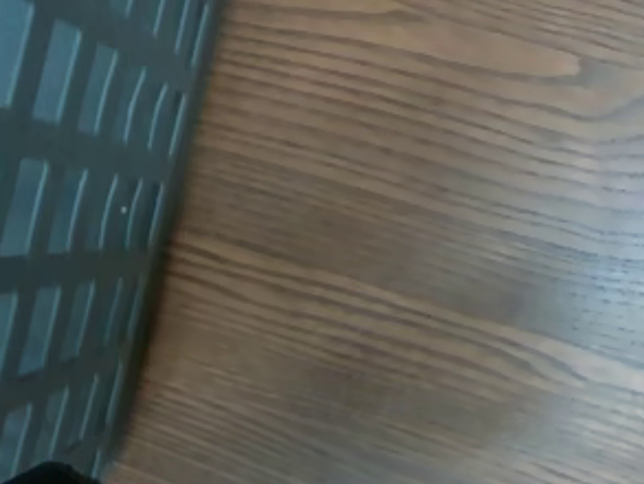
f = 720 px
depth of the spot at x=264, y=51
33.3 centimetres
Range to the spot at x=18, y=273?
20.7 centimetres
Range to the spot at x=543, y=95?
30.4 centimetres
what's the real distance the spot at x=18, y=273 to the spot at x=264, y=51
16.7 centimetres
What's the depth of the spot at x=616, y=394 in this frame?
29.5 centimetres
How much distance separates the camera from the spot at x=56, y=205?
21.8 centimetres
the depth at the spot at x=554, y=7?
30.3 centimetres
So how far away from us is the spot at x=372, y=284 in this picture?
32.1 centimetres
